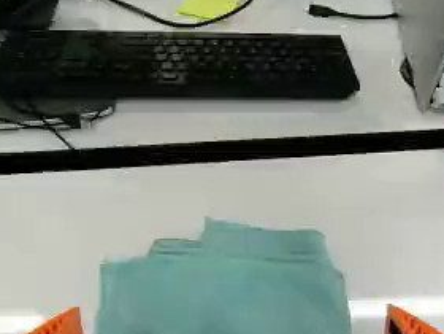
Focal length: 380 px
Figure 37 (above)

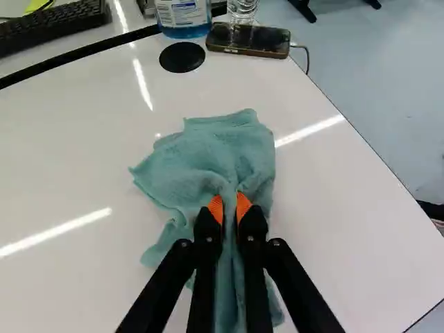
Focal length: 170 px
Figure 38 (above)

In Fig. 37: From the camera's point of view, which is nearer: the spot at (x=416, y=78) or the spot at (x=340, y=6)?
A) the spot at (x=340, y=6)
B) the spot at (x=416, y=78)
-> B
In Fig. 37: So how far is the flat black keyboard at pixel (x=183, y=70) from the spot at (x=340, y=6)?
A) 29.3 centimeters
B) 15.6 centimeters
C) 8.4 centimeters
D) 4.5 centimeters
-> A
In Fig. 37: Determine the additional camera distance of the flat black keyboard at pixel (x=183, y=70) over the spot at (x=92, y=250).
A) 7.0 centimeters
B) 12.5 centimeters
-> B
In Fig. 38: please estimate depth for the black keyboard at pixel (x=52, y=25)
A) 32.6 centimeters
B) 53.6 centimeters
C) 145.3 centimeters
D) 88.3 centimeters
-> A
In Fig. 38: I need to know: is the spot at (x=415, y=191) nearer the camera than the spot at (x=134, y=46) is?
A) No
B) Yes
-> A
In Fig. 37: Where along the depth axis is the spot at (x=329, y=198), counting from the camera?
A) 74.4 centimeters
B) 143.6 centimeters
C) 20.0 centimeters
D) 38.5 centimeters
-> D
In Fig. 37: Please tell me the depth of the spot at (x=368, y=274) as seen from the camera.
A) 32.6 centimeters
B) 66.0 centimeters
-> A
